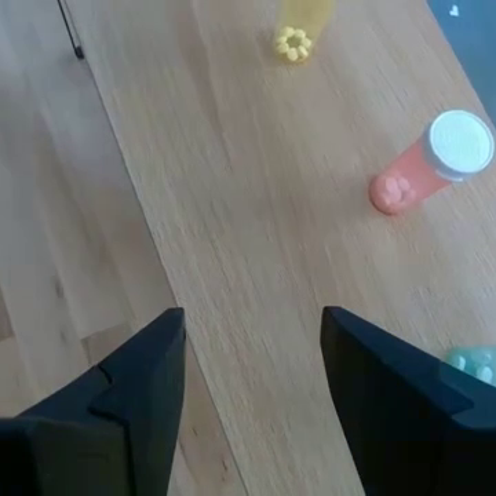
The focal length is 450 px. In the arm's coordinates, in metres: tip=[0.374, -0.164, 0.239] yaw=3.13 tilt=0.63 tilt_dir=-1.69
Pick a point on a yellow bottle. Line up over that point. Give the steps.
Yellow bottle: at (302, 19)
Spot straight below the gripper: (224, 348)
Gap right in the image ≈ 0.036 m
Gap up in the image ≈ 0.157 m
Image right, in the arm's axes = (cos(yaw), sin(yaw)) = (cos(3.13), sin(3.13)) = (-1.000, 0.012)
Image up, in the arm's axes = (-sin(yaw), cos(yaw)) = (-0.012, -1.000)
Move = gap right * image right + gap up * image up = 0.036 * (-1.000, 0.012) + 0.157 * (-0.012, -1.000) = (-0.038, -0.157) m
Goal = tip + move = (0.374, -0.164) + (-0.038, -0.157) = (0.336, -0.321) m
Distance to move = sqrt((-0.038)^2 + (-0.157)^2) = 0.162 m
Already lined up (within 0.02 m)? 0.162 >= 0.02, so no
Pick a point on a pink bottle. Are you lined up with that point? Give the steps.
Pink bottle: at (449, 153)
Spot straight below the gripper: (224, 348)
Gap right in the image ≈ 0.080 m
Gap up in the image ≈ 0.068 m
Image right, in the arm's axes = (cos(yaw), sin(yaw)) = (cos(3.13), sin(3.13)) = (-1.000, 0.012)
Image up, in the arm's axes = (-sin(yaw), cos(yaw)) = (-0.012, -1.000)
Move = gap right * image right + gap up * image up = 0.080 * (-1.000, 0.012) + 0.068 * (-0.012, -1.000) = (-0.081, -0.067) m
Goal = tip + move = (0.374, -0.164) + (-0.081, -0.067) = (0.293, -0.231) m
Distance to move = sqrt((-0.081)^2 + (-0.067)^2) = 0.105 m
Lined up (within 0.02 m)? 0.105 >= 0.02, so no
